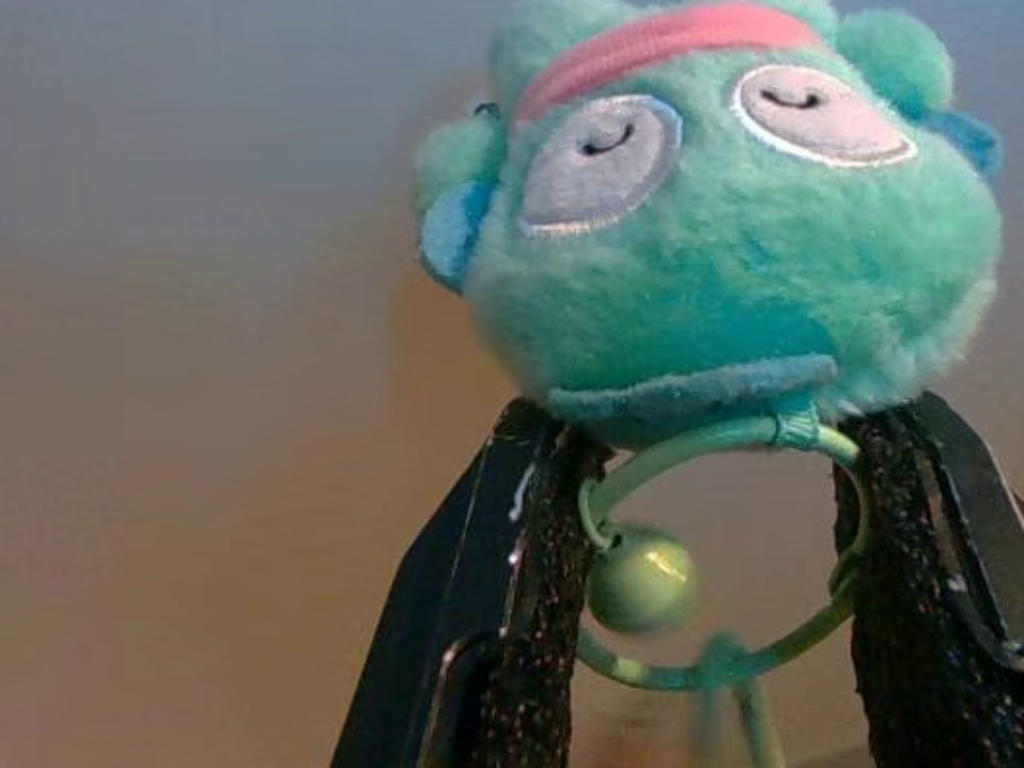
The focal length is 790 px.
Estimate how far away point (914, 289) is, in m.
0.08
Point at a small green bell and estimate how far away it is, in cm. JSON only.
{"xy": [640, 584], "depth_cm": 9.7}
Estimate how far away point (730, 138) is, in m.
0.09
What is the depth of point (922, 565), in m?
0.07
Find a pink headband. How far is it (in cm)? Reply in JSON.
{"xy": [662, 37], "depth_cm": 10.6}
